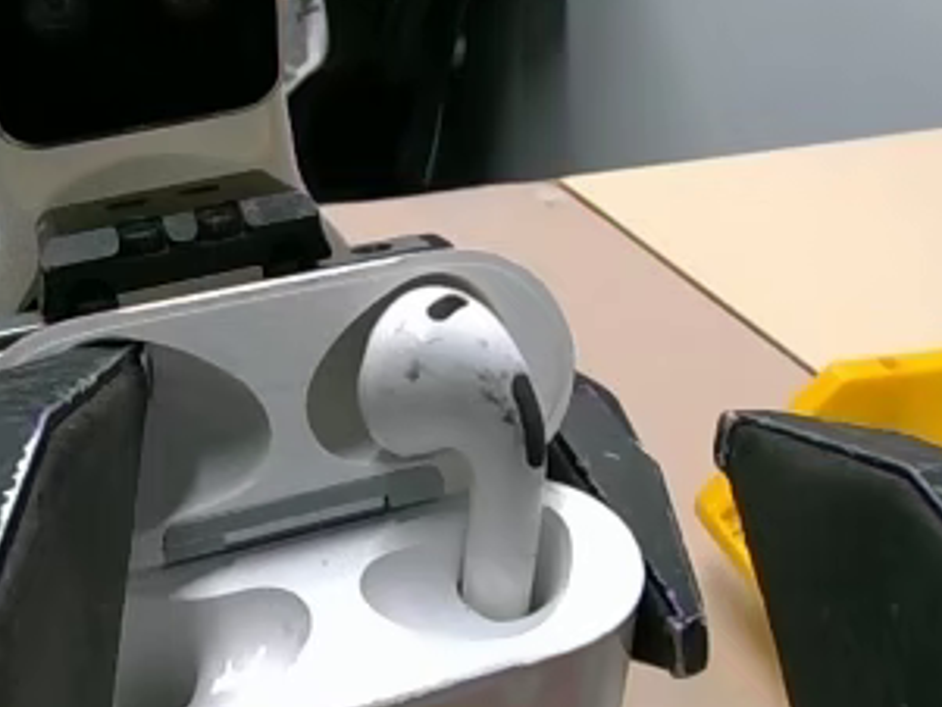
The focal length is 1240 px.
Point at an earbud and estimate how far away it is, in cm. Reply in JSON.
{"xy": [442, 386], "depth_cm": 11.4}
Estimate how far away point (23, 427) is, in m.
0.076
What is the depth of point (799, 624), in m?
0.090
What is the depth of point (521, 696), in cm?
10.4
